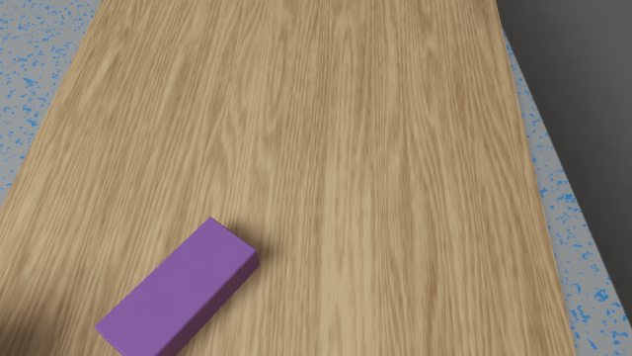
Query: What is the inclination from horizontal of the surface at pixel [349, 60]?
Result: 0°.
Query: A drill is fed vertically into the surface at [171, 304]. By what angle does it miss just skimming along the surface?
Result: 90°.
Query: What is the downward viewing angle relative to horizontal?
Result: 53°.
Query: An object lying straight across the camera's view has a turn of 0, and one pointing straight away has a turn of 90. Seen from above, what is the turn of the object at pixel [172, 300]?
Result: 52°.
